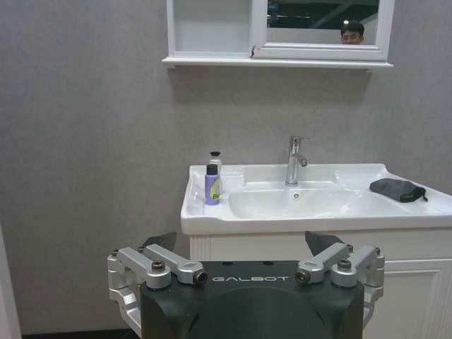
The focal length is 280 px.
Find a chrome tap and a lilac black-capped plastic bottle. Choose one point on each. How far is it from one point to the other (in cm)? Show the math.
Chrome tap: at (297, 159), depth ~ 95.4 cm
Lilac black-capped plastic bottle: at (212, 178), depth ~ 76.8 cm
Difference in the image plane ~ 28.7 cm
Depth difference = 95.4 - 76.8 = 18.6 cm
Distance = sqrt(difference in the image plane**2 + depth difference**2) = sqrt(28.7**2 + 18.6**2) = 34.2 cm
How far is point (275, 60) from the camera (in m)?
0.849
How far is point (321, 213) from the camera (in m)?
0.928
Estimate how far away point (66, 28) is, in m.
0.855
